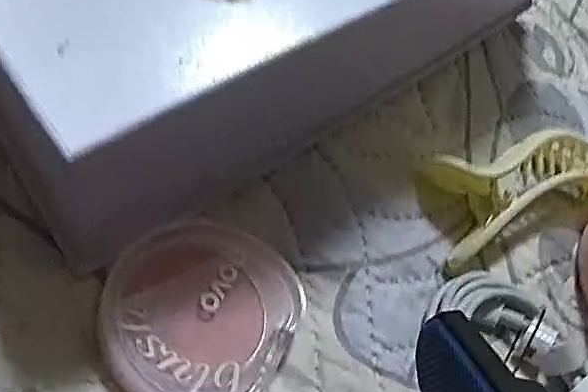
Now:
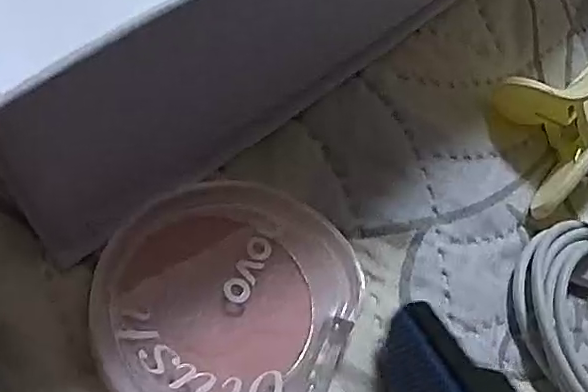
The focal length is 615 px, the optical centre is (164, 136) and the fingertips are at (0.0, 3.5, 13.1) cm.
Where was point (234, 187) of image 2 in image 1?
[211, 227]
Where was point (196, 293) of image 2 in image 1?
[179, 301]
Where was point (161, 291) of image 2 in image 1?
[154, 298]
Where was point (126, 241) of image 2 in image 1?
[129, 260]
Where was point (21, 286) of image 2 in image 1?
[47, 287]
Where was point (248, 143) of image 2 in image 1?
[227, 194]
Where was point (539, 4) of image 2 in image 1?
[474, 95]
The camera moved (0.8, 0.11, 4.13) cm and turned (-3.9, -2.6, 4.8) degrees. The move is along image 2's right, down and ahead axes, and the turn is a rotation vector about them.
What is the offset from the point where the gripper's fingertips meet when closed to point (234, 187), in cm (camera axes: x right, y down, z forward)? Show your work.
In image 1: (211, 227)
Lens distortion: too large to triangulate
Depth ≈ 12.8 cm
Right of the camera = (x - centre x) × depth / focal length = (234 - 164) × 12.8 / 615 = 1.5 cm
Down from the camera = (y - centre y) × depth / focal length = (187 - 136) × 12.8 / 615 = 1.1 cm
From the fingertips = (right, down, depth) - fingertips = (1.5, 1.1, 12.8) - (0.0, 3.5, 13.1) = (1.5, -2.4, -0.3) cm
Between the fingers? no
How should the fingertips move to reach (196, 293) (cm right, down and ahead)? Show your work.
In image 1: (179, 301)
Lens distortion: small
Without the rotation = (179, 301) rotated by (3.9, 2.6, -4.8) degrees = (218, 254)
Disparity in y = 254 - 293 = -39 px
Pixels from centre = 254 - 136 = 118 px
Depth = (focal length × move down - pixels from centre × move ahead) / disparity = (615 × 0.11 - 118 × 4.13) / (-39) = (67.65 - 487.34) / (-39) = -419.69 / (-39) = 10.8 cm
Right of the camera = (x - centre x) × depth / focal length = (196 - 164) × 10.8 / 615 = 0.6 cm
Down from the camera = (y - centre y) × depth / focal length = (293 - 136) × 10.8 / 615 = 2.8 cm
From the fingertips = (right, down, depth) - fingertips = (0.6, 2.8, 10.8) - (0.0, 3.5, 13.1) = (0.6, -0.7, -2.3) cm
Between the fingers? maybe
